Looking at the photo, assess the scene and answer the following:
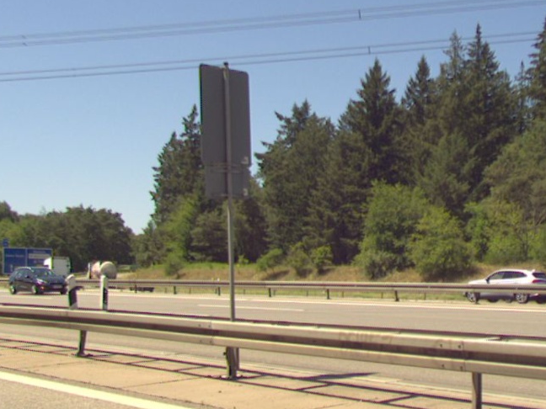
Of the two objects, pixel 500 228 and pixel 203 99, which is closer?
pixel 203 99

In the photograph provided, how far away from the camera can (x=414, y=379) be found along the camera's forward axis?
1042 centimetres

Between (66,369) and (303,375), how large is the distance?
12.4 ft

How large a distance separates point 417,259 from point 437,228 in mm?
3381

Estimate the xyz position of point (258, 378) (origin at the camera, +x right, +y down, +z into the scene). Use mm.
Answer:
(-171, 2196, 10854)

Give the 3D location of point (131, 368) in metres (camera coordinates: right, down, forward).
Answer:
(-2.07, 2.37, 12.62)

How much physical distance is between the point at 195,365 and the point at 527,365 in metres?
6.52

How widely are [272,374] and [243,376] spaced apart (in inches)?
20.8

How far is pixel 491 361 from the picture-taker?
7461 millimetres

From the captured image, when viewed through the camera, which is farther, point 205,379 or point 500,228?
point 500,228

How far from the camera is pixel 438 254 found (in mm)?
74710

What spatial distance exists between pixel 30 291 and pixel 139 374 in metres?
38.9

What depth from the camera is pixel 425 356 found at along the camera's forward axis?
8010 millimetres

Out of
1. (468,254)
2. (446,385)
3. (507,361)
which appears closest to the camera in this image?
(507,361)

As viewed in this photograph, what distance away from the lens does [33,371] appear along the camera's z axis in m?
12.3

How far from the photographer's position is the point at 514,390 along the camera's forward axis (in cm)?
937

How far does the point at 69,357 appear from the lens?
14091mm

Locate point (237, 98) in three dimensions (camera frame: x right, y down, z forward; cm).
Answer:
(-44, -135, 1134)

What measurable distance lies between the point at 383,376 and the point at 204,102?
417 cm

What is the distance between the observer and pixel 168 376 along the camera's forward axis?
11.3 m

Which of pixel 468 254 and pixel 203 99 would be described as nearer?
pixel 203 99

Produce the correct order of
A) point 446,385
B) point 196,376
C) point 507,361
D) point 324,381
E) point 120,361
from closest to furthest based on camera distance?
point 507,361, point 446,385, point 324,381, point 196,376, point 120,361

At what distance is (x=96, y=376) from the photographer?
1133 centimetres
